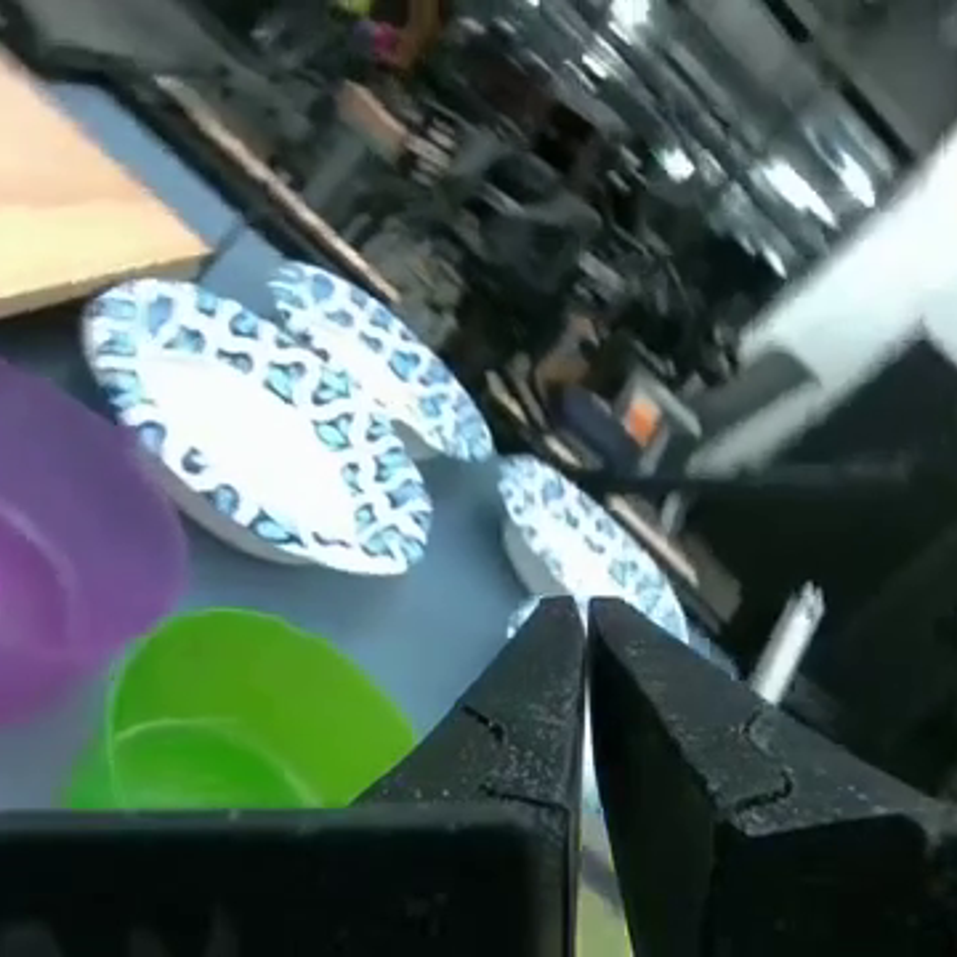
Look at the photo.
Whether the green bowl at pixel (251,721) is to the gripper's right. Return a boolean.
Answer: false
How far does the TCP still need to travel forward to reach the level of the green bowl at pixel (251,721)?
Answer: 0.151 meters in the pointing direction.
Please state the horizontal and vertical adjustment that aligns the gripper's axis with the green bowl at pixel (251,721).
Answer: Move 0.097 meters left and 0.120 meters down.
